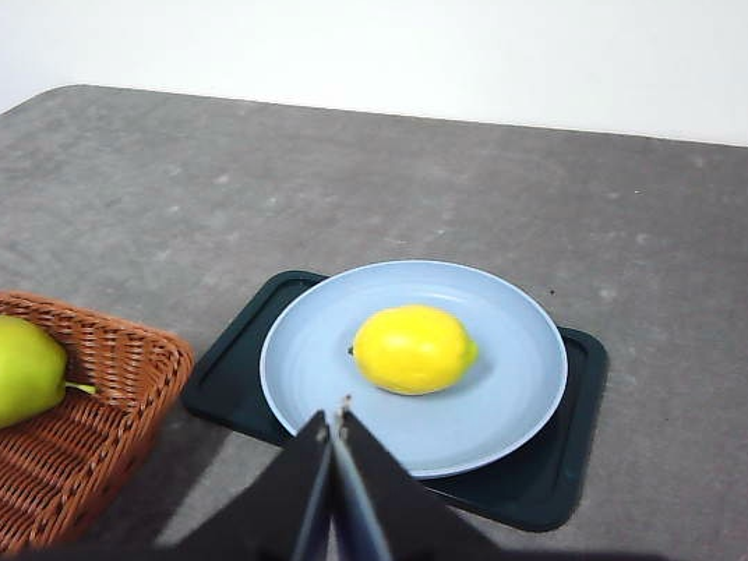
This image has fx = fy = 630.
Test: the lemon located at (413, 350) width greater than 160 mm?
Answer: No.
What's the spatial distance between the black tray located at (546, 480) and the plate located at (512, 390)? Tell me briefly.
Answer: I'd say 66 mm.
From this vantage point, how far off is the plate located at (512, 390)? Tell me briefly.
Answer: Looks like 411 mm.
